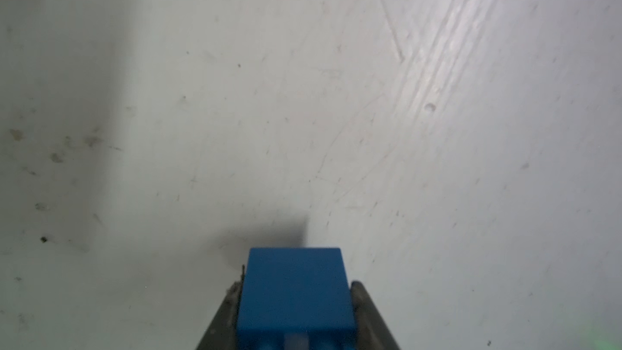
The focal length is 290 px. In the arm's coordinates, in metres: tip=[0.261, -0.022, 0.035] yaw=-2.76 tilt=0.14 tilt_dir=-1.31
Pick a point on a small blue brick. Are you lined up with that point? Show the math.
Small blue brick: pixel (295, 307)
Going straight down, the gripper lands at: (298, 296)
Error right in the picture ≈ -0.001 m
Error up in the picture ≈ 0.012 m (measured parallel to the ground, though from here the point appears below the landing spot)
Picture right, in the arm's axes = (cos(yaw), sin(yaw)) = (cos(-2.76), sin(-2.76)) = (-0.928, -0.372)
Picture up, in the arm's axes = (-sin(yaw), cos(yaw)) = (0.372, -0.928)
Move = error right × picture right + error up × picture up = -0.001 × (-0.928, -0.372) + 0.012 × (0.372, -0.928) = (0.005, -0.011) m
Goal = tip + move = (0.261, -0.022) + (0.005, -0.011) = (0.266, -0.033) m
Length of the move = √(0.005² + (-0.011)²) = 0.012 m
Lined up (within 0.02 m)? 0.012 < 0.02, so yes
